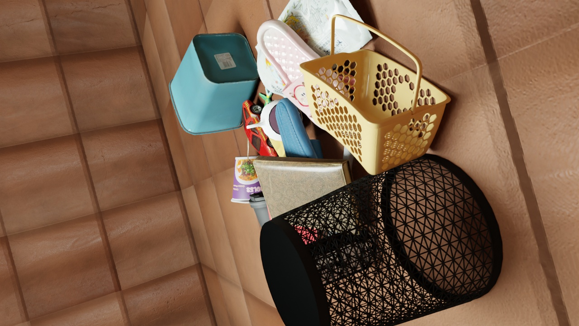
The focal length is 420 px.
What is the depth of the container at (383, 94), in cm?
55.7
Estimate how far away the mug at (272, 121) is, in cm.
89.2
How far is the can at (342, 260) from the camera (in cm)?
75.8
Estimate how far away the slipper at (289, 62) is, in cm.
70.4
